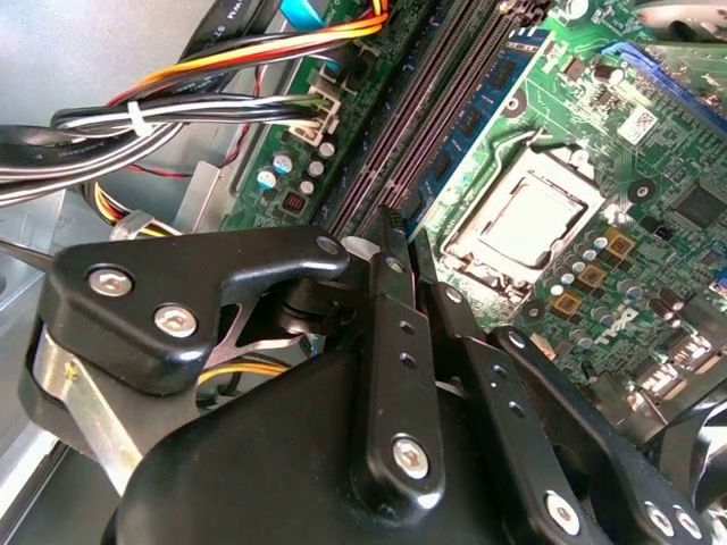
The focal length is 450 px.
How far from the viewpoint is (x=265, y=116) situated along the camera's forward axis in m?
0.139

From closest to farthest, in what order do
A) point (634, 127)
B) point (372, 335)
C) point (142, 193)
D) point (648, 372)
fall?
point (372, 335), point (634, 127), point (142, 193), point (648, 372)

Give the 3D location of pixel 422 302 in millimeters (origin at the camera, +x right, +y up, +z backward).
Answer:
(17, -10, -130)

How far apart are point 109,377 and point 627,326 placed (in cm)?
24.7

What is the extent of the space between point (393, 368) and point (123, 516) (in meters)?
0.047

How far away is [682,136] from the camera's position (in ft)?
0.616

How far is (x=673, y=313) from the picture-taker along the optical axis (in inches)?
8.65

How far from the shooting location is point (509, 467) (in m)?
0.073

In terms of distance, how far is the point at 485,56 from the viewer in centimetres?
16.5

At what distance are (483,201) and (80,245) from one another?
15.9 centimetres

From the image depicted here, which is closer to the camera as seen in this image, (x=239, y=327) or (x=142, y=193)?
(x=239, y=327)

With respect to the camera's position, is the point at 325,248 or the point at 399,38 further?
the point at 399,38

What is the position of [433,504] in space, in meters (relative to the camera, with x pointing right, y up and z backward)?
(0.010, -0.033, -0.063)

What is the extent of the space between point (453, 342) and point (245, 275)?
0.051m

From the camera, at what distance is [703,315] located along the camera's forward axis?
22.3 cm

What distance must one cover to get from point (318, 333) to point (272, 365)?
10.9cm

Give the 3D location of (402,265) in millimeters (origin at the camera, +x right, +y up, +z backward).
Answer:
(12, 1, -131)

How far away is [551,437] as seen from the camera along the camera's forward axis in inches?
4.10

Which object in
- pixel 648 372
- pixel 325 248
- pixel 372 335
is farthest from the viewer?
pixel 648 372

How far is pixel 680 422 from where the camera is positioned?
19.8 centimetres

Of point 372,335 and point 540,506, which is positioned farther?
point 372,335

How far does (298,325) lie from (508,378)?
0.168ft

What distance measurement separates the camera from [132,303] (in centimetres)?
7.1
